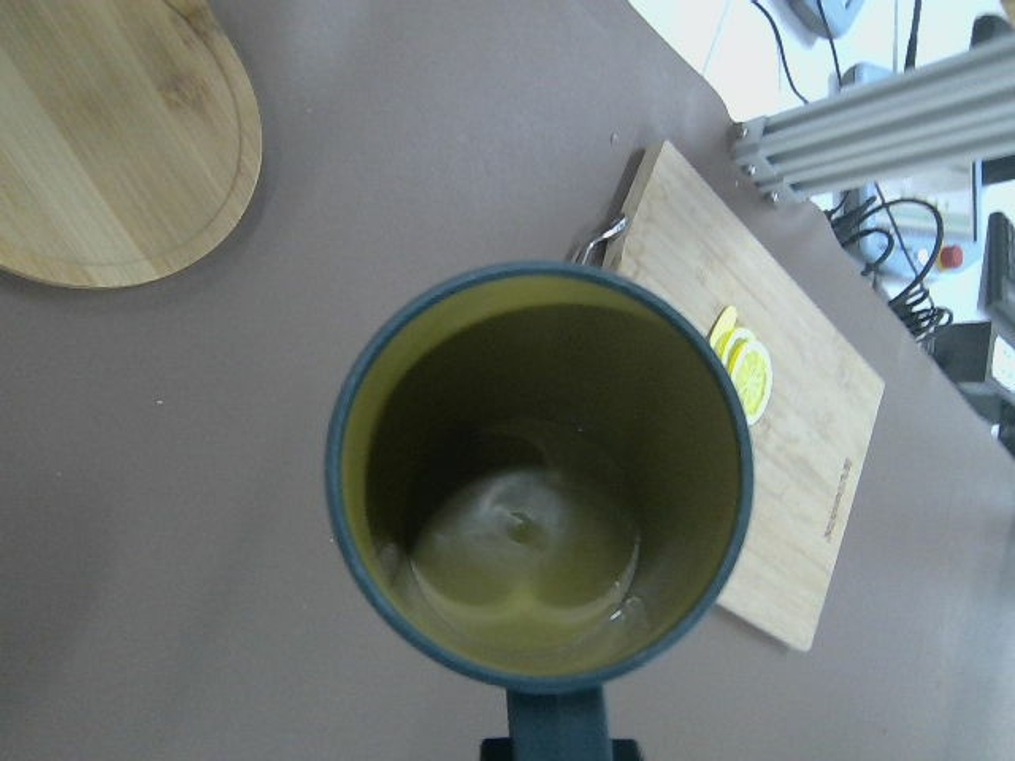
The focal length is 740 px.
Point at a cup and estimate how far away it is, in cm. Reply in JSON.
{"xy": [541, 476], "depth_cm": 19.7}
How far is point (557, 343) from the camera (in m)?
0.163
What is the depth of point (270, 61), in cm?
34.2
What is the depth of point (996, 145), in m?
0.435
